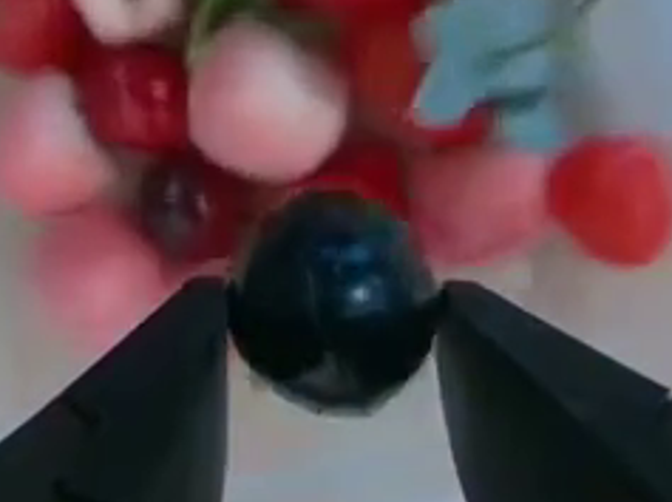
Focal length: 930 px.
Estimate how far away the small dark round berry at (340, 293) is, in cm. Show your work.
Physical size ≈ 2.3 cm
Endpoints: (289, 397), (383, 210)
Size in pixels = √((383 − 289)² + (397 − 210)²) = 209 px
Depth = focal length × physical size ÷ size in pixels = 930 × 2.3 ÷ 209 = 10.2 cm
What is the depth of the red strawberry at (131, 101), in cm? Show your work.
Physical size ≈ 2.1 cm
Endpoints: (131, 46), (131, 148)
Size in pixels = 148 − 46 = 102 px
Depth = focal length × physical size ÷ size in pixels = 930 × 2.1 ÷ 102 = 19.1 cm
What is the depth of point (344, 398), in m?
0.100
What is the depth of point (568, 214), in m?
0.174
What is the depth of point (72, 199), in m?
0.201
